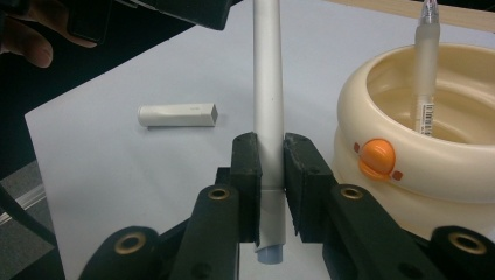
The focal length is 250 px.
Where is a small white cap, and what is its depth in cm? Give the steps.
Pixel: (178, 116)
Endpoints: (138, 114), (217, 114)
Span in pixels = 217 - 138 = 79 px
Physical span ~ 9.1 cm
Depth = focal length * physical span / span in pixels = 250 * 9.1 / 79 = 28.8 cm
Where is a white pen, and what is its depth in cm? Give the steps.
Pixel: (267, 88)
Endpoints: (255, 132), (283, 132)
Span in pixels = 283 - 255 = 28 px
Physical span ~ 1.0 cm
Depth = focal length * physical span / span in pixels = 250 * 1.0 / 28 = 8.9 cm
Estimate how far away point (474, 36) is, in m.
0.300
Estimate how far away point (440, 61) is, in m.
0.154
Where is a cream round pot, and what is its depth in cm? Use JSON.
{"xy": [420, 169], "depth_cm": 10.8}
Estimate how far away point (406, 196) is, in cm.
12.6
